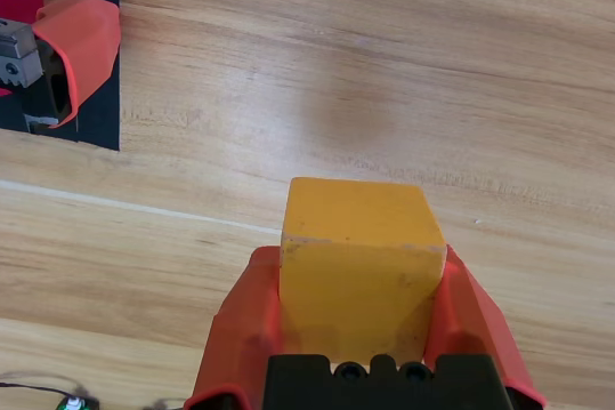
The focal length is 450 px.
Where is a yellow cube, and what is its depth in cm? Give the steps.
Pixel: (363, 244)
Edges: (281, 267), (439, 277)
Size in pixels = sqrt((439 - 281)**2 + (277 - 267)**2) = 158 px
Physical size ~ 4.1 cm
Depth = focal length * physical size / size in pixels = 450 * 4.1 / 158 = 11.7 cm
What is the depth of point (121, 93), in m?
0.208
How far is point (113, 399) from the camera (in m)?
0.298
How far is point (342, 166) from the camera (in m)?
0.224
